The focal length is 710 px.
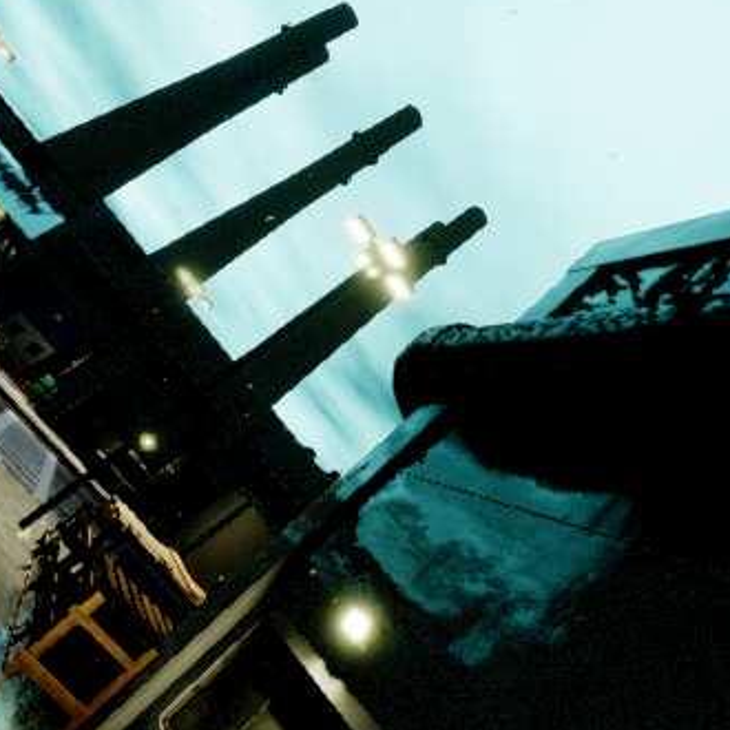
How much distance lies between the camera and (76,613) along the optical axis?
9.59m

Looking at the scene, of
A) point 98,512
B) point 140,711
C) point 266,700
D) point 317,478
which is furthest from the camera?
point 317,478

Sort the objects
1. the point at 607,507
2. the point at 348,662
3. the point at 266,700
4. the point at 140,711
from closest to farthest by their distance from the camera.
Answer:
the point at 607,507
the point at 348,662
the point at 266,700
the point at 140,711

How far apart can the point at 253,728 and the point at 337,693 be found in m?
1.26

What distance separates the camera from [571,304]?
37.8ft

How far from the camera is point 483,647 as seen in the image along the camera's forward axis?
5.95 m

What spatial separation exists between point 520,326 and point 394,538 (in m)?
2.98

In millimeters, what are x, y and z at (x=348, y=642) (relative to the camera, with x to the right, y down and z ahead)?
(-84, 2786, 7475)

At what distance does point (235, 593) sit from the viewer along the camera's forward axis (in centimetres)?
999

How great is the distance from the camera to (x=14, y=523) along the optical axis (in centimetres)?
1595

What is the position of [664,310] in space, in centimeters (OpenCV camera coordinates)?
(267, -48, 587)

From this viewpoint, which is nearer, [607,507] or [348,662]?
[607,507]

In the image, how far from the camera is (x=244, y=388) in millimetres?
50263

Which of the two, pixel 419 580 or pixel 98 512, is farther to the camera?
pixel 98 512

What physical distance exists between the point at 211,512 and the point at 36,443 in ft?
40.0

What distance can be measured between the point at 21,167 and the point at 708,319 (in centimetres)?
5860

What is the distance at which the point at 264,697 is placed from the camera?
26.1ft

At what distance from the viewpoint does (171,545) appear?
2312cm

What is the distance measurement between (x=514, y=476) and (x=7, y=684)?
20.4ft

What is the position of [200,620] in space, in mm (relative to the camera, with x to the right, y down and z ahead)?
(-2005, 3299, 10015)

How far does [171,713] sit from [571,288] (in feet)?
27.2

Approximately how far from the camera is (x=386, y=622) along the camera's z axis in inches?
288
